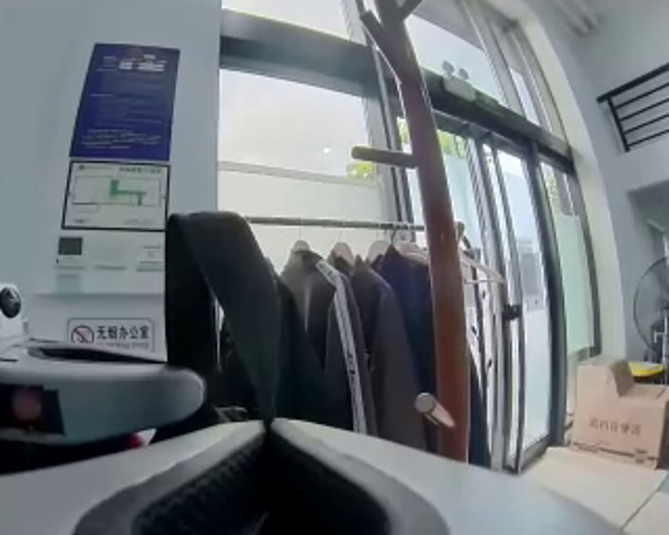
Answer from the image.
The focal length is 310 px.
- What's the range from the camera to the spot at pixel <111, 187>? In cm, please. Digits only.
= 71.2
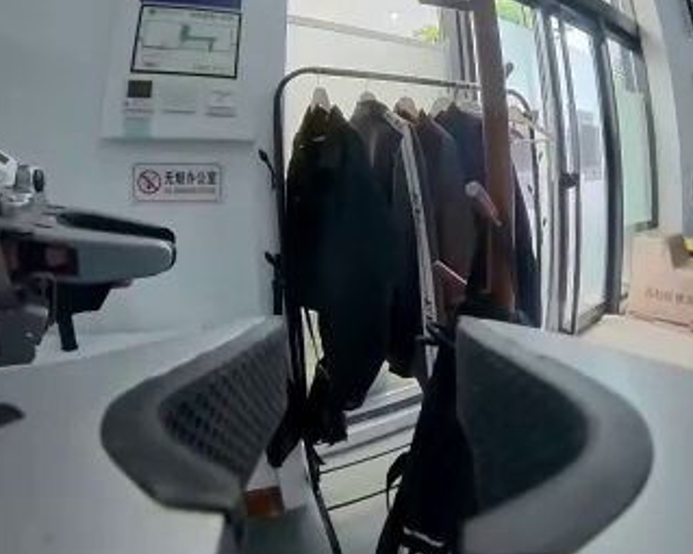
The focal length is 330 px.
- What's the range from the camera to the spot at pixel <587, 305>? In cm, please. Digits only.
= 220.9
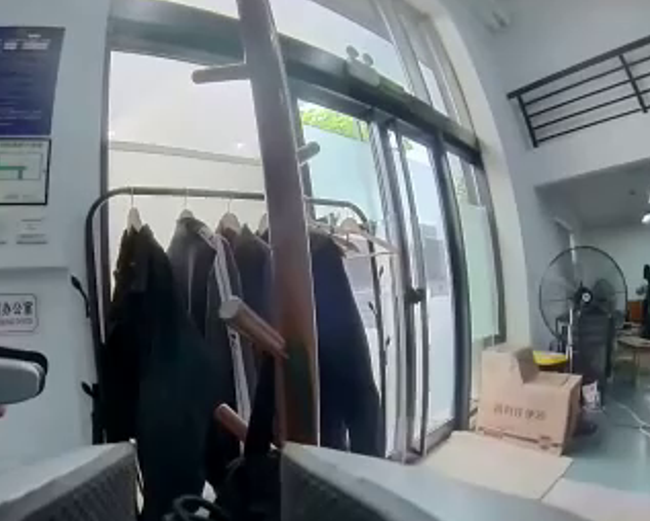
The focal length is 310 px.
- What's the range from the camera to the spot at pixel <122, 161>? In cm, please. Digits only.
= 105.0
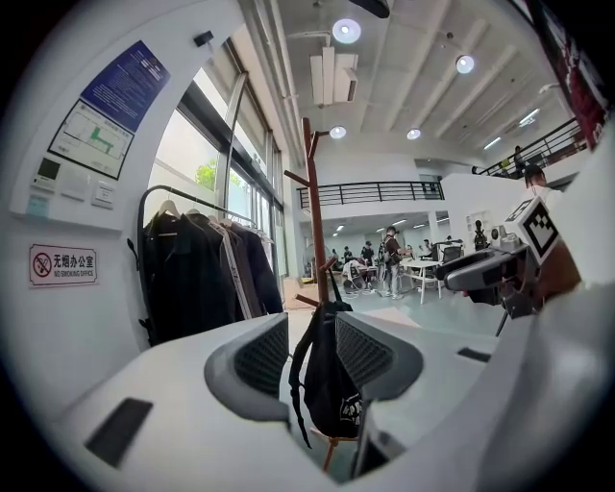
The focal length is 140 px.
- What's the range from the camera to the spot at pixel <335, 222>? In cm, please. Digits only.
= 490.7
